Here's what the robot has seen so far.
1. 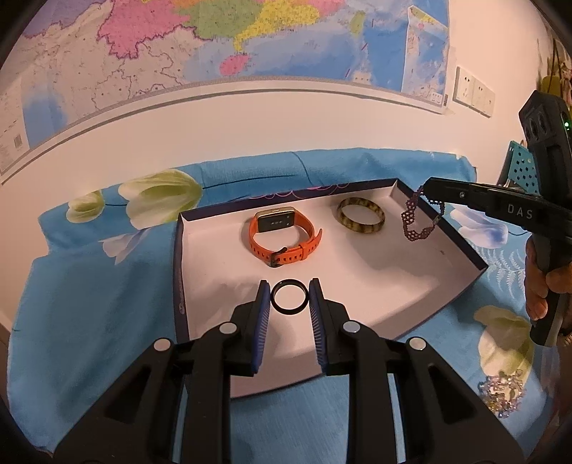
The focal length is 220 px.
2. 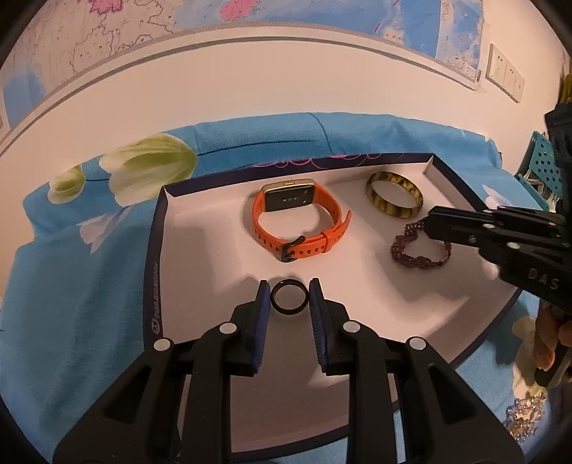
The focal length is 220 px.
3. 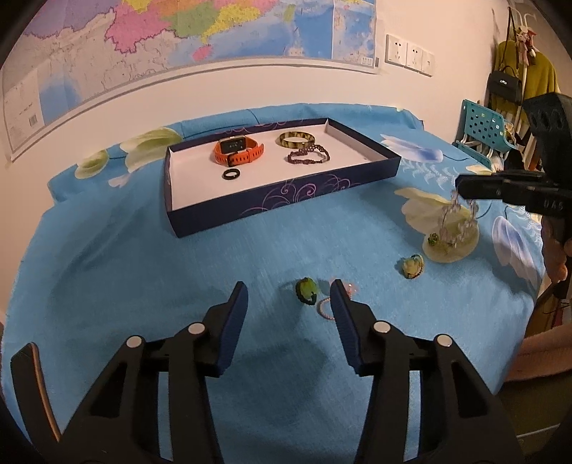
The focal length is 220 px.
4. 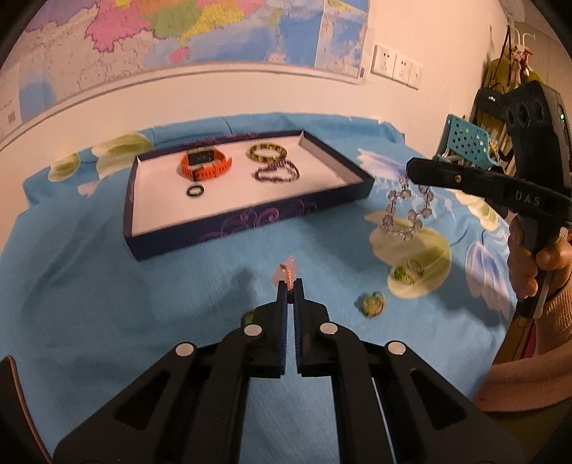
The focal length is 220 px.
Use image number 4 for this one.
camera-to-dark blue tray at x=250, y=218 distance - 8 inches
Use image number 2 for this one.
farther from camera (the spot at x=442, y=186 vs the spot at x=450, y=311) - the spot at x=442, y=186
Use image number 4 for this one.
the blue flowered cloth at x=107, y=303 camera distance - 5 inches
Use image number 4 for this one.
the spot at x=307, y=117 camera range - 17 inches
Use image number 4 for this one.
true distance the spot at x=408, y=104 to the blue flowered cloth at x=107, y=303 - 33 inches
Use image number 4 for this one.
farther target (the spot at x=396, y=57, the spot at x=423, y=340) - the spot at x=396, y=57
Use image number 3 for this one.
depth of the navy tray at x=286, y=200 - 9 inches
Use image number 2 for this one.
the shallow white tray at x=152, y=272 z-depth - 4 inches
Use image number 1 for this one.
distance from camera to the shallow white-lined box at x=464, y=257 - 8 inches
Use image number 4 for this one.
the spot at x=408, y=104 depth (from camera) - 22 inches
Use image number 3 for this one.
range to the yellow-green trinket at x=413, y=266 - 6 inches
